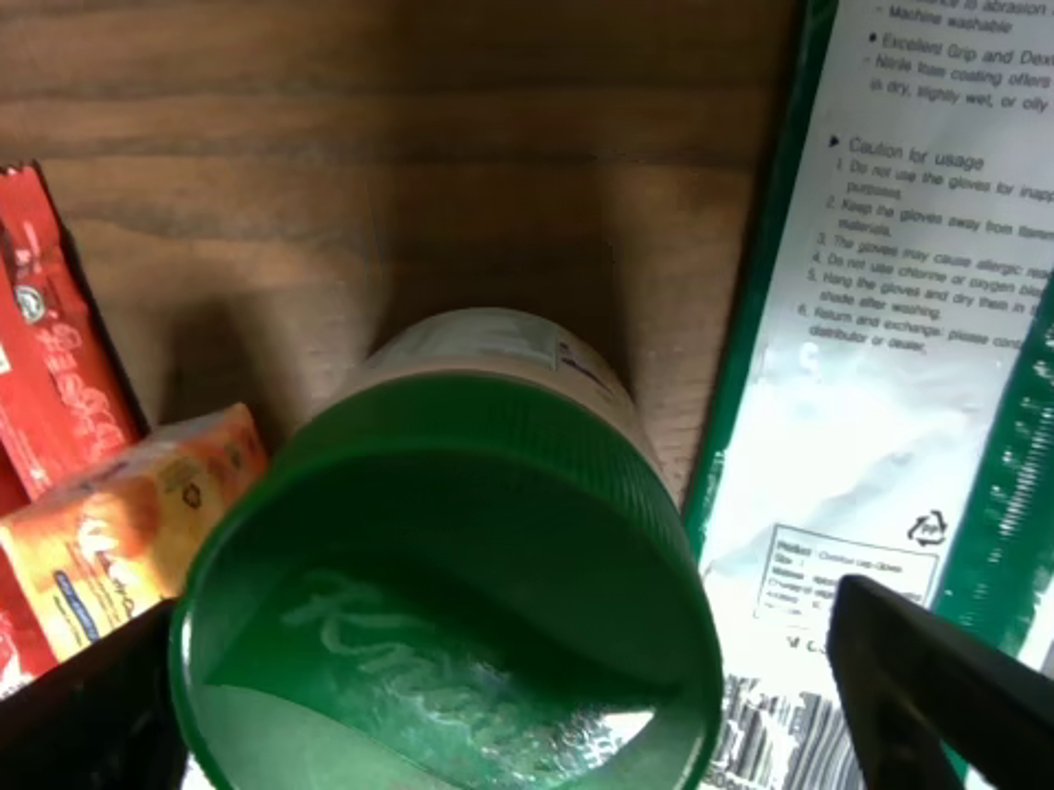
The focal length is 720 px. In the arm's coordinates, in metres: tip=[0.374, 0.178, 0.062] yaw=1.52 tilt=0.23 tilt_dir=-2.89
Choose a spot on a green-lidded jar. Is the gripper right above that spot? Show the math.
Green-lidded jar: at (451, 593)
Where the gripper would land: (496, 653)
Error right in the image ≈ -0.004 m
Error up in the image ≈ 0.017 m
Image right, in the arm's axes = (cos(yaw), sin(yaw)) = (cos(1.52), sin(1.52)) = (0.051, 0.999)
Image up, in the arm's axes = (-sin(yaw), cos(yaw)) = (-0.999, 0.051)
Move = error right × image right + error up × image up = -0.004 × (0.051, 0.999) + 0.017 × (-0.999, 0.051) = (-0.017, -0.003) m
Goal = tip + move = (0.374, 0.178) + (-0.017, -0.003) = (0.357, 0.175) m
Distance to move = √((-0.017)² + (-0.003)²) = 0.017 m
Lined up (within 0.02 m)? 0.017 < 0.02, so yes
